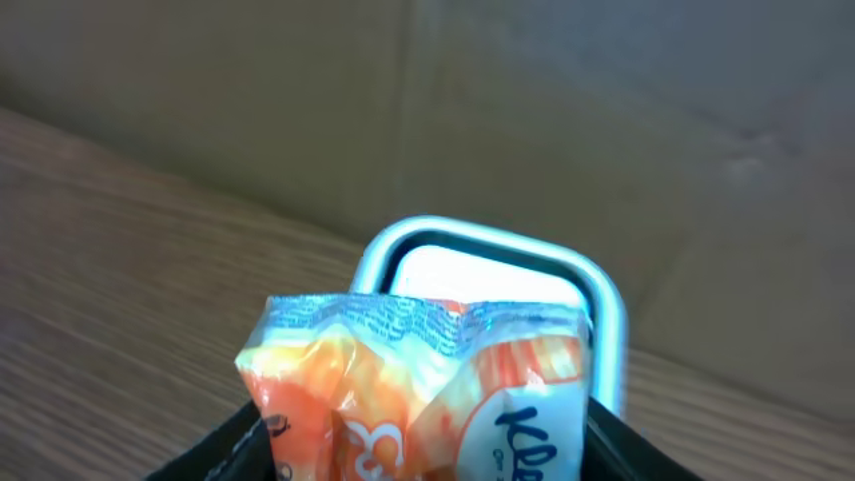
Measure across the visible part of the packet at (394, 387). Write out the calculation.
Actual size ≈ 5.2 cm
Edge pixels: (249, 387), (587, 387)
Size in pixels = 587 − 249 = 338 px
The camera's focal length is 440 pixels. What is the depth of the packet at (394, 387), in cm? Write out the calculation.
Depth = focal length × actual size / size in pixels = 440 × 5.2 / 338 = 6.8 cm
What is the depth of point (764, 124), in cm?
16.3
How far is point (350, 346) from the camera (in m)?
0.071
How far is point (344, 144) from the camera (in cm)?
24.6
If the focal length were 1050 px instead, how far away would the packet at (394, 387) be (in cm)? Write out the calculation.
Depth = focal length × actual size / size in pixels = 1050 × 5.2 / 338 = 16.2 cm
